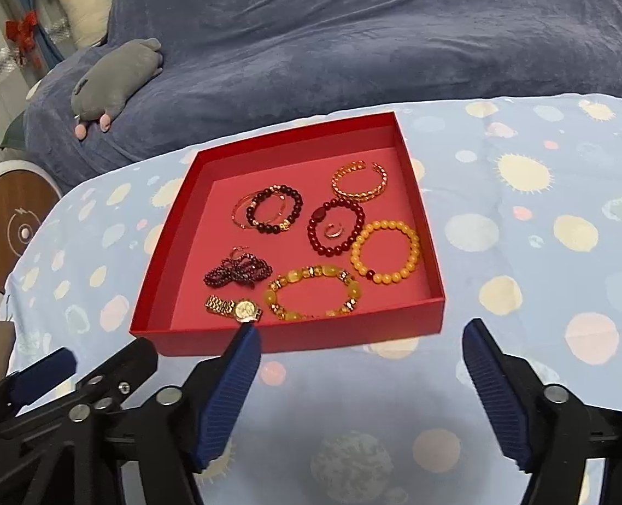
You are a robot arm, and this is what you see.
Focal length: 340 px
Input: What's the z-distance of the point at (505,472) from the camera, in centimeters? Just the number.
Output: 15.3
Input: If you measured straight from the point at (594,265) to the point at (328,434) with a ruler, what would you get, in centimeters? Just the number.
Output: 25.5
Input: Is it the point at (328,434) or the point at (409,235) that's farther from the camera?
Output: point at (409,235)
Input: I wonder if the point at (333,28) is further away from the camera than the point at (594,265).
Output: Yes
